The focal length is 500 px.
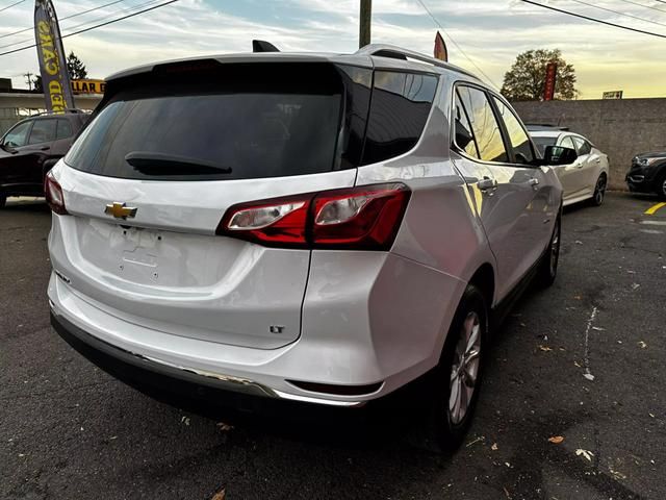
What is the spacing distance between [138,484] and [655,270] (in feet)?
18.7

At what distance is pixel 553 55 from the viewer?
6359 centimetres

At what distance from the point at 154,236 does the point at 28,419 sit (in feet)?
5.01

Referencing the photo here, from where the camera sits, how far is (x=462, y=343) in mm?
2318

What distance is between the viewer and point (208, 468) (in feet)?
7.43

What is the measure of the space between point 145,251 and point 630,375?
118 inches

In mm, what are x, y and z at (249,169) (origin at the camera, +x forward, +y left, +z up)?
(1701, 284, 274)

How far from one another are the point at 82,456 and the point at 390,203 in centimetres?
189

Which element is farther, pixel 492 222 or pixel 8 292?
pixel 8 292

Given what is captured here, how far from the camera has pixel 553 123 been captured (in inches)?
610

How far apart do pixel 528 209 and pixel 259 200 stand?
92.4 inches

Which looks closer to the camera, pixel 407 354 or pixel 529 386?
pixel 407 354

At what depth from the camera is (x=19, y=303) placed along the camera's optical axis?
4363 millimetres

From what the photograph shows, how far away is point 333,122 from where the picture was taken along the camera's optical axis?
1.70 metres

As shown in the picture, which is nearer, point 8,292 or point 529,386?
point 529,386

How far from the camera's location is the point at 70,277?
2.27 metres

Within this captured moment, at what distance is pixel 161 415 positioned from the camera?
2.69m

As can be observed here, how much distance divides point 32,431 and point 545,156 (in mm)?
4028

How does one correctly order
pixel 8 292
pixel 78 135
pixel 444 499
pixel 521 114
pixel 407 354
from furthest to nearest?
pixel 521 114 > pixel 8 292 > pixel 78 135 > pixel 444 499 > pixel 407 354

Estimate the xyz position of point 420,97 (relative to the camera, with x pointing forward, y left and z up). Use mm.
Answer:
(2084, -366, 634)

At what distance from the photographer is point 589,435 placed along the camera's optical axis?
8.29ft

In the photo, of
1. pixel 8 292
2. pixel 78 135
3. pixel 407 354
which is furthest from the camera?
pixel 8 292

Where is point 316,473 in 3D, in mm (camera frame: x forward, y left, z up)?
(2234, 72, -995)
